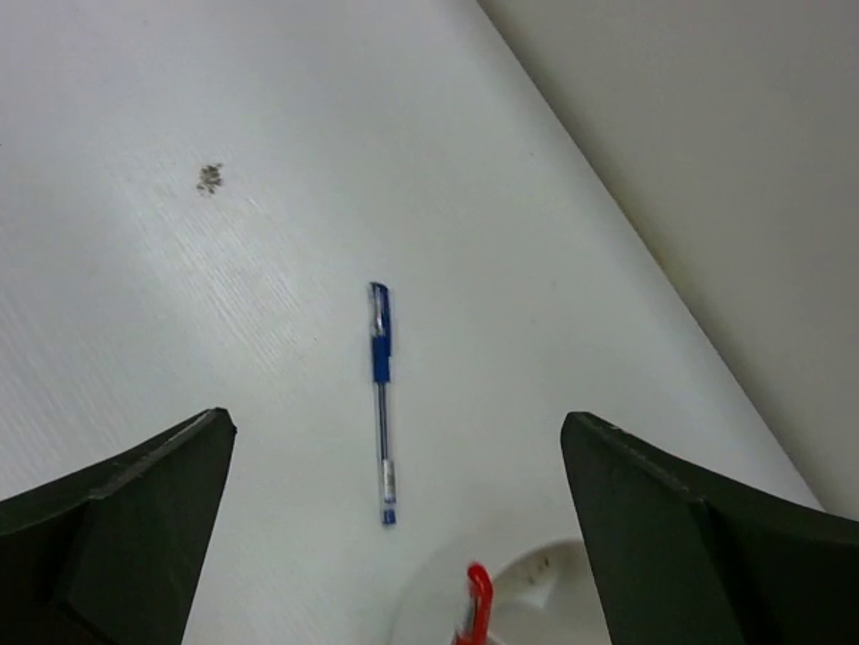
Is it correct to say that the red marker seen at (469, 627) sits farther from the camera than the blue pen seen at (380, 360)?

No.

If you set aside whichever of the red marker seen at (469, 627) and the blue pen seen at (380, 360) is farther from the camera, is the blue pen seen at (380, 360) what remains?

No.

